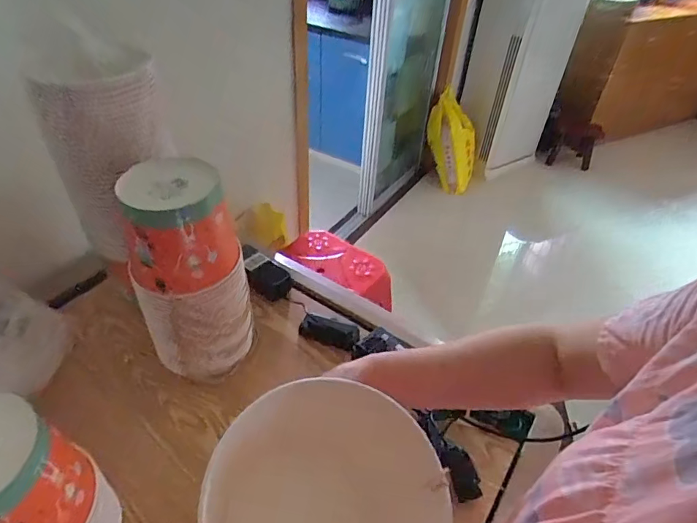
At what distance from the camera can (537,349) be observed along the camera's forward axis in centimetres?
44.5

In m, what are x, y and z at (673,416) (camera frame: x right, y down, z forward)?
(0.203, 0.097, 0.286)

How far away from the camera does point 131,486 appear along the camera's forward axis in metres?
0.635

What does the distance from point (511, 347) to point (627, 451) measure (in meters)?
0.162

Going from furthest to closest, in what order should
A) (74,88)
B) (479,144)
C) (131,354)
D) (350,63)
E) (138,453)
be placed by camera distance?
(479,144), (350,63), (131,354), (138,453), (74,88)

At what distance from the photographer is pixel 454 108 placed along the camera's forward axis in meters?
2.503

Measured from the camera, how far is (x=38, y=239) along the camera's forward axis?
76.7cm

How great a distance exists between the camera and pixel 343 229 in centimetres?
242.4

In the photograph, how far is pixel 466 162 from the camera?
2763mm

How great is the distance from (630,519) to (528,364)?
0.597 ft

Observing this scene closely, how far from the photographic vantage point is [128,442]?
67.6 centimetres

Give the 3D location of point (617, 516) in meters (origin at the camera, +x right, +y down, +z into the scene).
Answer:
(0.163, 0.154, 0.277)

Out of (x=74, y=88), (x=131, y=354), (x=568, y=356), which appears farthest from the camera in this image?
(x=131, y=354)

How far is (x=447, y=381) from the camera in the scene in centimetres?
46.4

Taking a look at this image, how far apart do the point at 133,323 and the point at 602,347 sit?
2.484 feet

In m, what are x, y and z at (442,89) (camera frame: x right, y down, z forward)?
(0.481, -0.882, 2.348)

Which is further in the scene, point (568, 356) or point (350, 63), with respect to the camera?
point (350, 63)

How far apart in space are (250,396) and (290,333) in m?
0.148

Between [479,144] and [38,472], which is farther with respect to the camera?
[479,144]

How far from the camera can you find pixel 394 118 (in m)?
2.289

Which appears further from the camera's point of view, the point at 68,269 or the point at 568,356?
the point at 68,269

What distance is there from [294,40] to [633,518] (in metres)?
1.619

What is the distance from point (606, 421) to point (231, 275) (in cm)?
49.8
